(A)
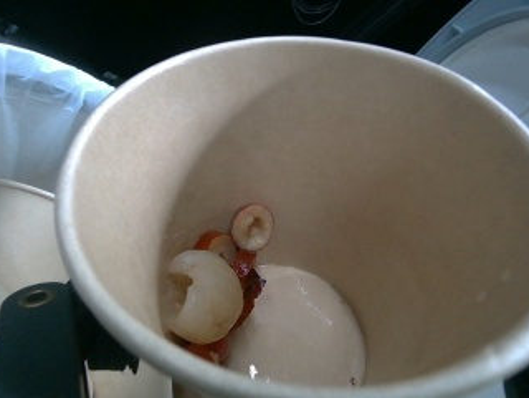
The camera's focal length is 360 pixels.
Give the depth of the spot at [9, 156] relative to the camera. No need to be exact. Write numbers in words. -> Eighteen centimetres.
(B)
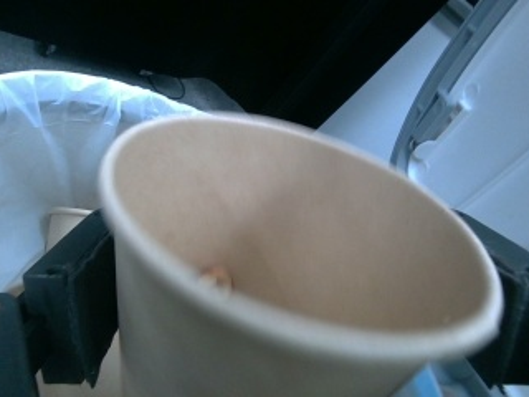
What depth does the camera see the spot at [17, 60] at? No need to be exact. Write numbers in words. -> One hundred three centimetres.
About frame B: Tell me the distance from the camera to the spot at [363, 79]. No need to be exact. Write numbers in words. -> One hundred forty centimetres.
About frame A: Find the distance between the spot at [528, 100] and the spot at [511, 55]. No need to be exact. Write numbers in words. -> Two centimetres.
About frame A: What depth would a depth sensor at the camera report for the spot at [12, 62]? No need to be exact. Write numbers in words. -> Fifteen centimetres.
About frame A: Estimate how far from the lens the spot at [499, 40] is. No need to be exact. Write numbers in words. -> Sixteen centimetres.
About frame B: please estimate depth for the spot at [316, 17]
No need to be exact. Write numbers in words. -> One hundred thirty-seven centimetres.
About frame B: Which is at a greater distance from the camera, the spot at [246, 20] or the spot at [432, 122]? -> The spot at [246, 20].
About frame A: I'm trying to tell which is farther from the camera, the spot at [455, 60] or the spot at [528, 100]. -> The spot at [455, 60].
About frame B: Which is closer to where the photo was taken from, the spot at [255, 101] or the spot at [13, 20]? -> The spot at [13, 20].
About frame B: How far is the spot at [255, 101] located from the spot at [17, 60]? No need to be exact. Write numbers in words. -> Ninety-four centimetres.
